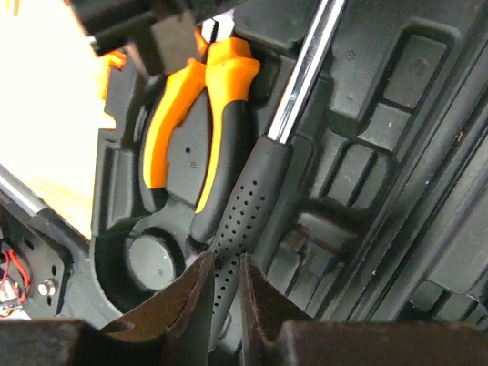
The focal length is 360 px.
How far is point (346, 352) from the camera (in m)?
0.032
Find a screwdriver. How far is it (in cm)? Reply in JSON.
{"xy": [259, 182], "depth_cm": 13.6}
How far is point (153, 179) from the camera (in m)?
0.182
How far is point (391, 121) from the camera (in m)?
0.123
